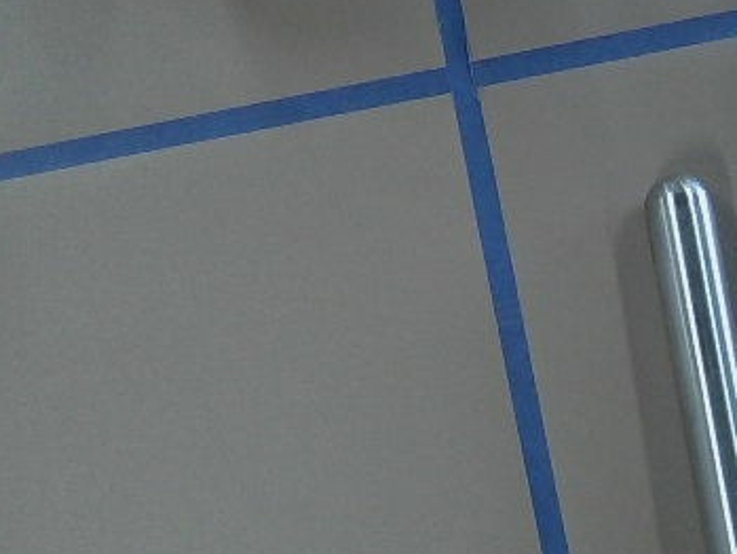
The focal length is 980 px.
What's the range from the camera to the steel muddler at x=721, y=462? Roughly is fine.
34 cm
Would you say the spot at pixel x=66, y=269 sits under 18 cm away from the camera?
Nope
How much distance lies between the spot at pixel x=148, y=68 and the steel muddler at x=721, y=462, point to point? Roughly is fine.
25 cm
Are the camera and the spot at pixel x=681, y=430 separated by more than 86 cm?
Nope
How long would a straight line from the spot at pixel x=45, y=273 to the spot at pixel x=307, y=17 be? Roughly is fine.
14 cm
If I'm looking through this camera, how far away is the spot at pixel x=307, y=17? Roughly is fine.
37 cm
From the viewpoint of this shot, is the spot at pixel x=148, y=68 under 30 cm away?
Nope
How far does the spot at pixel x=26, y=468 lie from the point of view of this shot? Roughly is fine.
38 cm
